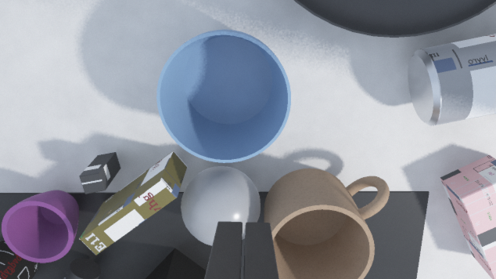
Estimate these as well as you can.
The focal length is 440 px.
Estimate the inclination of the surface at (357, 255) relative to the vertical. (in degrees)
1
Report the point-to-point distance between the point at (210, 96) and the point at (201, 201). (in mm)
96
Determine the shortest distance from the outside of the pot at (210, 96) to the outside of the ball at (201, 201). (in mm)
24
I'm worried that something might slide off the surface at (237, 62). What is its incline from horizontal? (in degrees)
0
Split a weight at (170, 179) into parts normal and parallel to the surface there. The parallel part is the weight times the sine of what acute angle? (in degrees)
90
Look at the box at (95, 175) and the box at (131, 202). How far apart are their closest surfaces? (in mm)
16
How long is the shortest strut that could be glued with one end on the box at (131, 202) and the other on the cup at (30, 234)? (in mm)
14
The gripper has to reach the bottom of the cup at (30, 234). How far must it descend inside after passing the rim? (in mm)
44
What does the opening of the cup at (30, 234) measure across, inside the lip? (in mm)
54
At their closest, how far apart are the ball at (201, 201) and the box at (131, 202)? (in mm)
6
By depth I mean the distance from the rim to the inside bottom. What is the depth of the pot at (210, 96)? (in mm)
70
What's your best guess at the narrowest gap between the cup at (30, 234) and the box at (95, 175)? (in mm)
30
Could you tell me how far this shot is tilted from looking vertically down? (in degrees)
19
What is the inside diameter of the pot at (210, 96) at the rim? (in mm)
96
